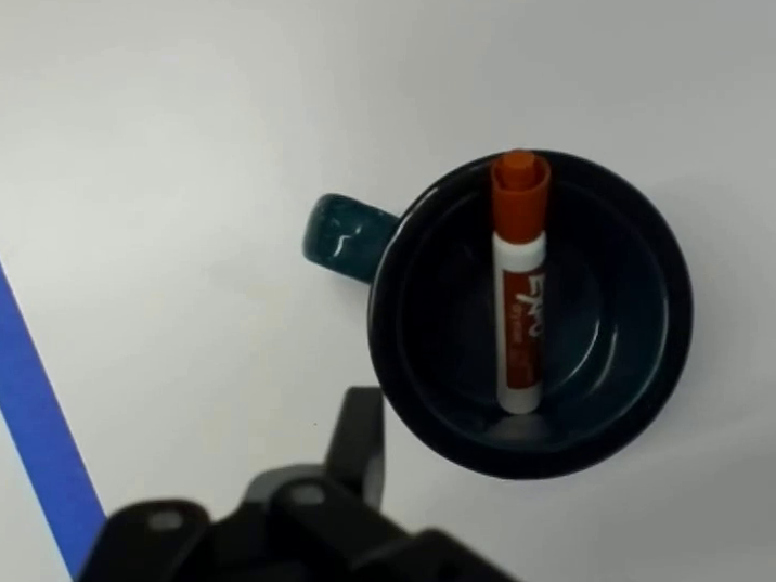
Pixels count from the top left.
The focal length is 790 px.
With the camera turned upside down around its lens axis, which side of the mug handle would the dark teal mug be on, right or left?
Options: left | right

left

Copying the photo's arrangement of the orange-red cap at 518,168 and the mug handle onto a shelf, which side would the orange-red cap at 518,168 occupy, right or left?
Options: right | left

right

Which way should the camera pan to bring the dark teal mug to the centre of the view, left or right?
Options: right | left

right

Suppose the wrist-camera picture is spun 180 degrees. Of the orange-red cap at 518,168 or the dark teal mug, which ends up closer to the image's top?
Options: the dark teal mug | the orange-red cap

the dark teal mug

